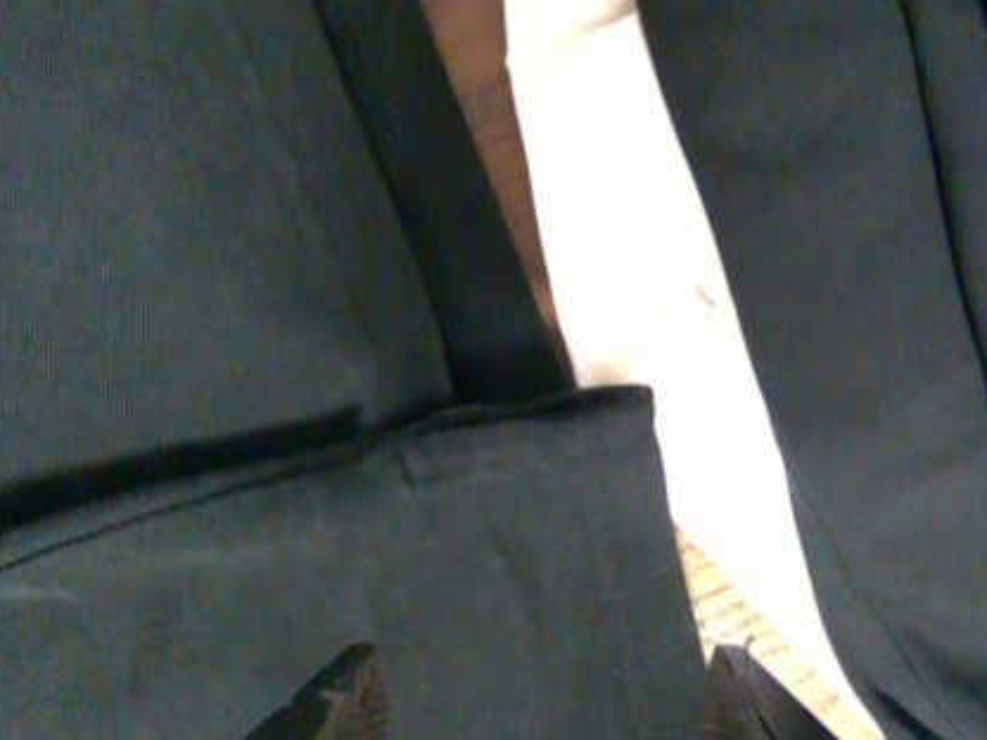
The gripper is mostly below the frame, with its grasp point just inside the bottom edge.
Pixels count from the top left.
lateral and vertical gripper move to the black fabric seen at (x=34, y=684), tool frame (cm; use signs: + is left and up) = [10.9, -4.6]
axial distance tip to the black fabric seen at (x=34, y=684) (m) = 0.052
